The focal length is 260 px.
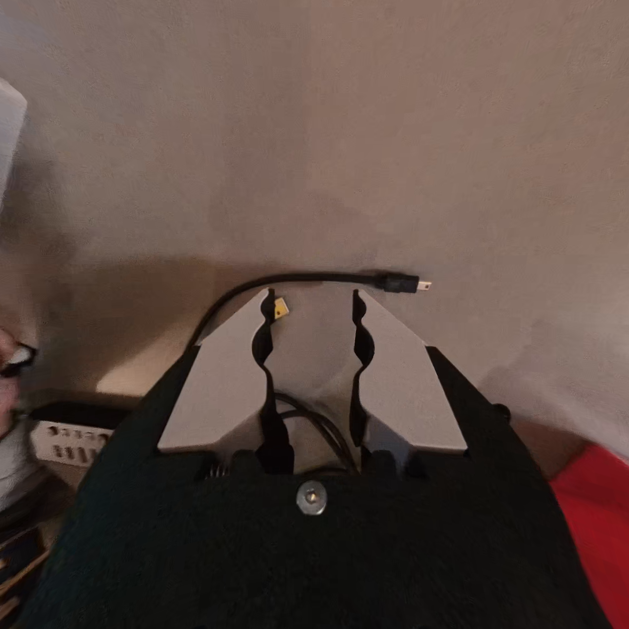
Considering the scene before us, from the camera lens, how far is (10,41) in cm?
18.5

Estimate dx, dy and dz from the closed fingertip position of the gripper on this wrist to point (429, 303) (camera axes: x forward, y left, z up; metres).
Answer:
(0.012, -0.072, -0.007)

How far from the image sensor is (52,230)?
0.698 feet

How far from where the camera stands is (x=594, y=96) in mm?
129

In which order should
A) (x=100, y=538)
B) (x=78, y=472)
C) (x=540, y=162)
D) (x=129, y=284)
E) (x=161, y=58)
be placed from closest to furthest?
(x=100, y=538) → (x=540, y=162) → (x=161, y=58) → (x=129, y=284) → (x=78, y=472)

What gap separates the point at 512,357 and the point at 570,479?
0.079 m

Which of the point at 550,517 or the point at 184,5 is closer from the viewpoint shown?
the point at 550,517

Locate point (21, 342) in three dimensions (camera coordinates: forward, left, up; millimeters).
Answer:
(248, 275, -26)

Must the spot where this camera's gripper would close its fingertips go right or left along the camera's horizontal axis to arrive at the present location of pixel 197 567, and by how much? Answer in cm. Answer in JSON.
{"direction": "left", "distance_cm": 1.8}

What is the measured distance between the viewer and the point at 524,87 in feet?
0.439

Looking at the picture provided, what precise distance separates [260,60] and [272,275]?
4.96 inches

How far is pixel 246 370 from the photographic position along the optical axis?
83 mm

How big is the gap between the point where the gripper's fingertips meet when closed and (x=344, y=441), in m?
0.110

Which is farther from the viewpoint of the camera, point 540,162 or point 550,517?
point 540,162

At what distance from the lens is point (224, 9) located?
0.505 ft

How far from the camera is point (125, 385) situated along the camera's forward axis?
0.233 m

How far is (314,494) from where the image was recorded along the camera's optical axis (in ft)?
0.171

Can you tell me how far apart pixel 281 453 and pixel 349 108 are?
0.787 feet

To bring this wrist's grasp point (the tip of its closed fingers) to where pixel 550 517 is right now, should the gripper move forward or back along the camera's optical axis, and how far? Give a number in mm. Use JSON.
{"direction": "back", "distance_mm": 103}

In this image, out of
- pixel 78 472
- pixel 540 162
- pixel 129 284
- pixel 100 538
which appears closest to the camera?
pixel 100 538

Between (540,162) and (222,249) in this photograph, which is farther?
(222,249)

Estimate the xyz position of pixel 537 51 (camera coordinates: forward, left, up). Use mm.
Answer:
(130, -110, 129)

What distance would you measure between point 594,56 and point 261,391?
0.214 meters

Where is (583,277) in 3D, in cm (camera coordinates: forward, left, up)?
(14.5, -14.8, 2.0)

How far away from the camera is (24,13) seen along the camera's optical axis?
0.179m

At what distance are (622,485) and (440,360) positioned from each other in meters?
0.140

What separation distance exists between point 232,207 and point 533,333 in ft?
0.670
